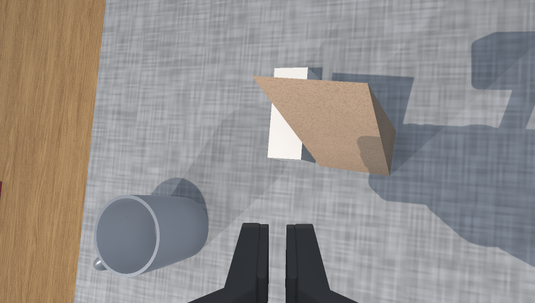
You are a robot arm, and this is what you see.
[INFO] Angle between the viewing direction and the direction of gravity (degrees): 22
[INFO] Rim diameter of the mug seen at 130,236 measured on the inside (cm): 6.8
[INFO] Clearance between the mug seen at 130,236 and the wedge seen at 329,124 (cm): 13.8
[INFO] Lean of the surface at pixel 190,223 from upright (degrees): 2
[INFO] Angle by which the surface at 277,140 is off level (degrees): 0
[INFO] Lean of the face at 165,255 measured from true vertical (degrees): 1
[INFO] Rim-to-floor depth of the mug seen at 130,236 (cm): 8.7
